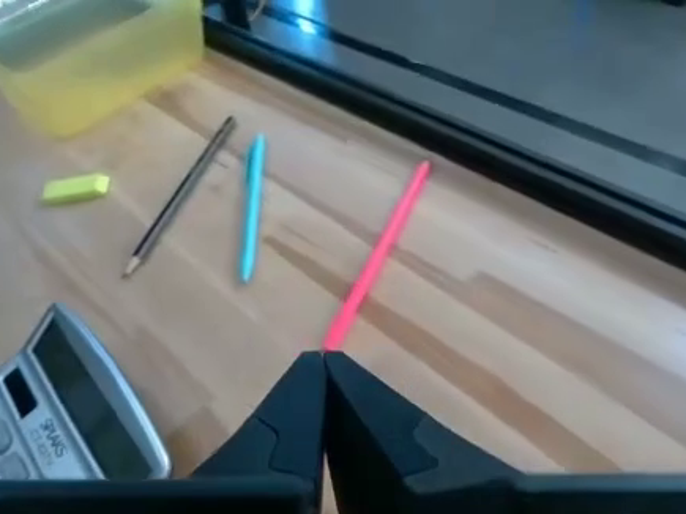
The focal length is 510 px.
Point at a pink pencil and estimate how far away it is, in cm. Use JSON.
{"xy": [343, 320], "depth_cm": 28.4}
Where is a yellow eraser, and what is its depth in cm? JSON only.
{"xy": [73, 189], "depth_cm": 38.5}
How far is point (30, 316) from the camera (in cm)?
31.9
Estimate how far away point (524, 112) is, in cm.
179.8
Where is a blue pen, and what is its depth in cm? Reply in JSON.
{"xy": [256, 156], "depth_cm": 38.3}
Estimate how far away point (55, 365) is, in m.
0.250
